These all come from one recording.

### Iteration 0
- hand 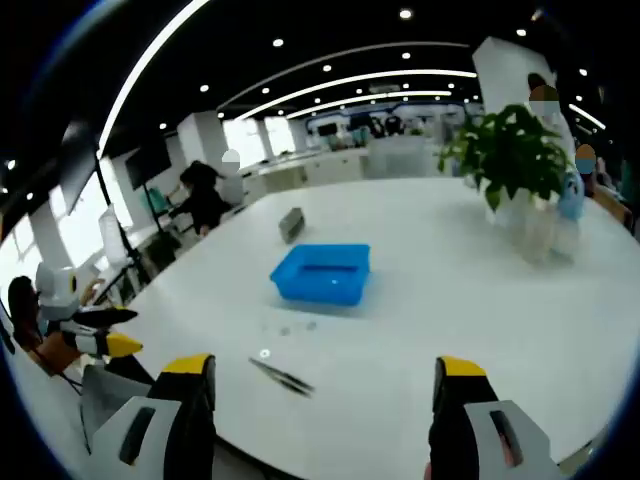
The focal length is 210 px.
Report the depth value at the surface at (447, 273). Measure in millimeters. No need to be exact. 357

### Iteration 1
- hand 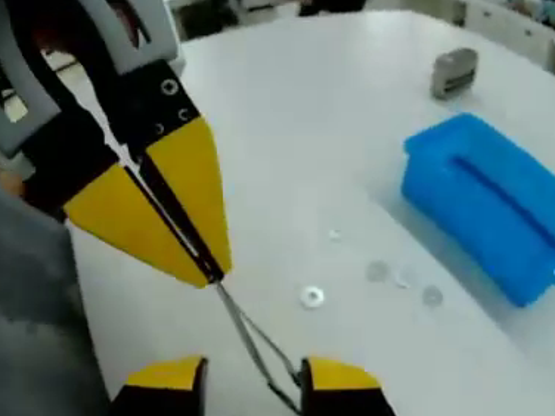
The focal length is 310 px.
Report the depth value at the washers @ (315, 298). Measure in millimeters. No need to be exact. 208
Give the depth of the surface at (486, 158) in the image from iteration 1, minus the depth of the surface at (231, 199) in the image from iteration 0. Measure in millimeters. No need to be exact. -1677
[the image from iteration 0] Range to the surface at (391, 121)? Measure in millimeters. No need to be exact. 4202
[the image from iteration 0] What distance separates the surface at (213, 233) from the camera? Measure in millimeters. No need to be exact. 853
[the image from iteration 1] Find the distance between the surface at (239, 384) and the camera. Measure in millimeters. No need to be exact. 167
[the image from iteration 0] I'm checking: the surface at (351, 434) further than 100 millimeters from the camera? Yes.
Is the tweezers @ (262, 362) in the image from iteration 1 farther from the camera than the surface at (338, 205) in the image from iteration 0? No.
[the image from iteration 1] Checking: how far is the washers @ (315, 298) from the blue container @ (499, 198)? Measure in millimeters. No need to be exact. 219
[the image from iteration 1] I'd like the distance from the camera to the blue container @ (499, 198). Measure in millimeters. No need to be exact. 260
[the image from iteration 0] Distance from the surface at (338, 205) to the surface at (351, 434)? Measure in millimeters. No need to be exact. 724
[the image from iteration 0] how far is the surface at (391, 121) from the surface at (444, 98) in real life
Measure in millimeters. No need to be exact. 1666
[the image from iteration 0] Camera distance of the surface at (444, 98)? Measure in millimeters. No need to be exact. 3555
